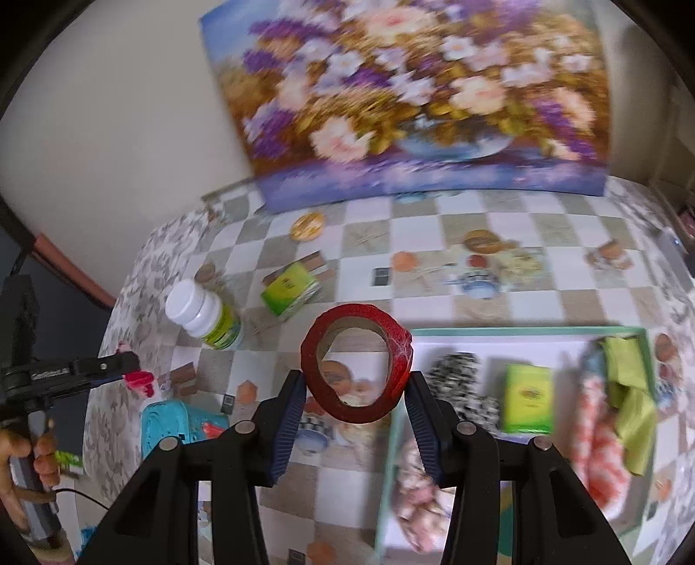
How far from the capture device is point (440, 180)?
337 millimetres

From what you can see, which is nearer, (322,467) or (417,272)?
(322,467)

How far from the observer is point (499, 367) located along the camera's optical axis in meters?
0.22

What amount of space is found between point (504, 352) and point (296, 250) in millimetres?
293

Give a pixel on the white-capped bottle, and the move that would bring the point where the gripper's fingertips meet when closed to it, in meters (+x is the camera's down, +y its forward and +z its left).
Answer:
(204, 315), offset (-0.026, 0.130, 0.162)

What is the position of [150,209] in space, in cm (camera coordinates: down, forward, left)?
(-26.5, 54.1, 55.2)

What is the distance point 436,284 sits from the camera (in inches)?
11.24

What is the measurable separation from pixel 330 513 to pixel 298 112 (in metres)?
0.48

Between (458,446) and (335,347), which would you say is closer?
(458,446)

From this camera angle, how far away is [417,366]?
24.7 cm

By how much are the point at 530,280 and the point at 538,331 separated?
75 mm

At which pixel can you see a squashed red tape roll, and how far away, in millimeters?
(355, 363), 270 millimeters

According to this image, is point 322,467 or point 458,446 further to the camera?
point 322,467

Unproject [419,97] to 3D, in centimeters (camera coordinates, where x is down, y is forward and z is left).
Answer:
(-26.6, 25.6, -8.6)

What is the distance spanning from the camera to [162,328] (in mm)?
383

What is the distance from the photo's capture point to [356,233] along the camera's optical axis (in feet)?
1.15

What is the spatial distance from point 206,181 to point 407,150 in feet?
1.44

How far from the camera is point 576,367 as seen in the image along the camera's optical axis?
19.5 centimetres

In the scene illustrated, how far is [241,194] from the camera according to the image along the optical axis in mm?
451
